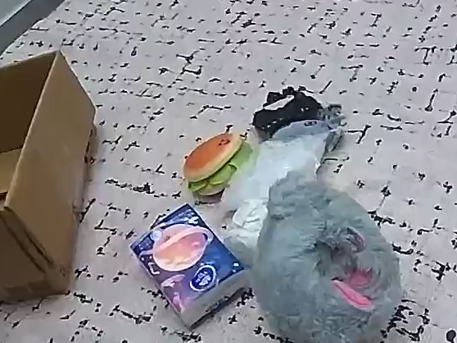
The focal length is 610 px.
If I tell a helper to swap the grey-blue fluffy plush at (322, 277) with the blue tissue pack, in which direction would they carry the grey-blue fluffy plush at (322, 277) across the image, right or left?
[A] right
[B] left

B

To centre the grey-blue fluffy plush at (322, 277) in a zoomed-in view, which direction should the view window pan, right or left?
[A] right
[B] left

A

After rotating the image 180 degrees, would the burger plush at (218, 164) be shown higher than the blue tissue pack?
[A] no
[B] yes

A

